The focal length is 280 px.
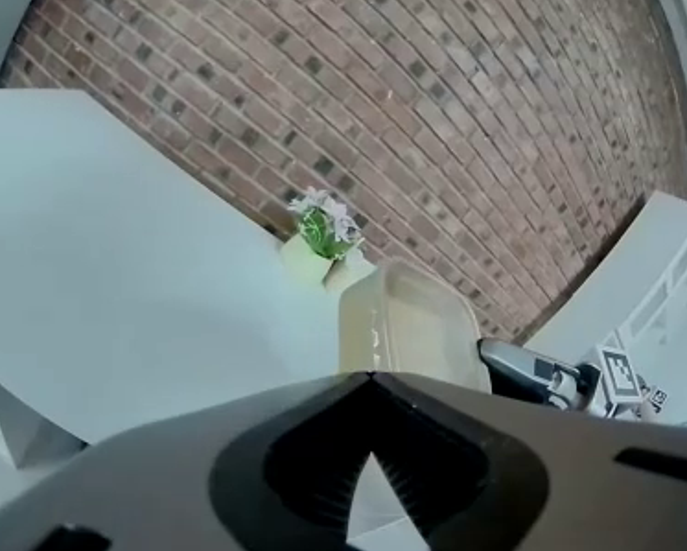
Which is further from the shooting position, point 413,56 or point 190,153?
point 190,153

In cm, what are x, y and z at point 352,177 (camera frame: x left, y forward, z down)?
(-2.2, 70.1, -25.7)

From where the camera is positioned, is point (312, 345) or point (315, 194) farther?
point (315, 194)

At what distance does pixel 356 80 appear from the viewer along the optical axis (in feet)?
1.88

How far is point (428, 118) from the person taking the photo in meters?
0.64

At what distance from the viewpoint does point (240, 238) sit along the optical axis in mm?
606

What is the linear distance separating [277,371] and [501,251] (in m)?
0.83

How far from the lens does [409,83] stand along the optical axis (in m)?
0.58

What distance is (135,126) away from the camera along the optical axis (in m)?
0.56

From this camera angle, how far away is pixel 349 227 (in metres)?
0.66

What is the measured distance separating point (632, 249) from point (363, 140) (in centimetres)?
117.5

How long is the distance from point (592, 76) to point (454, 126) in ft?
1.95

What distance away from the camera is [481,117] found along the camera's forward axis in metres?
0.64

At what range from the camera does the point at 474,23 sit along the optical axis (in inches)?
19.75

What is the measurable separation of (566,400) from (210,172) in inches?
31.48

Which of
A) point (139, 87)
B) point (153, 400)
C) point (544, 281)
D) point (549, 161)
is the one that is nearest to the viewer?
point (153, 400)

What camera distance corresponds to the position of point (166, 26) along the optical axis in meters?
0.45

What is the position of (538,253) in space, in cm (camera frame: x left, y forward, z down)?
(-73.7, 90.5, -6.7)

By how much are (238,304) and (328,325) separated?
21.0 cm

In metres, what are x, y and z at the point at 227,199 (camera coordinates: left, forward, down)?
(0.308, 0.694, -0.192)

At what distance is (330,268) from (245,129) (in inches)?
15.94

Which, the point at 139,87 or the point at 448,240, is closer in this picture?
the point at 139,87

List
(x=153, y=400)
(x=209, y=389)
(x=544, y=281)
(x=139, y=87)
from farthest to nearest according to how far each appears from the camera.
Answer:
(x=544, y=281) → (x=139, y=87) → (x=209, y=389) → (x=153, y=400)
